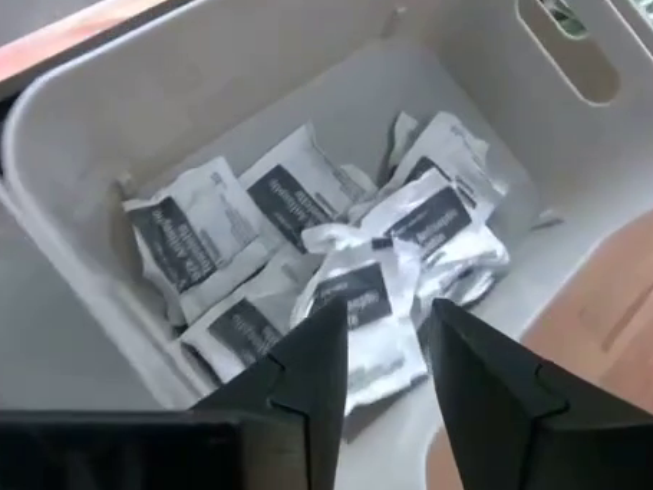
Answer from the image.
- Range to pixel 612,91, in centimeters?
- About 18.0 cm.
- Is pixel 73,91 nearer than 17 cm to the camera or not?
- Yep.
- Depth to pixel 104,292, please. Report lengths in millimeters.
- About 101 mm.
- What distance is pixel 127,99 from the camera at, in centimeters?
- About 13.5 cm.
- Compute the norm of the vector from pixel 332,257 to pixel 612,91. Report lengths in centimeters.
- About 13.1 cm.
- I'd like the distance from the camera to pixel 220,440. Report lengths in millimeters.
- About 34 mm.
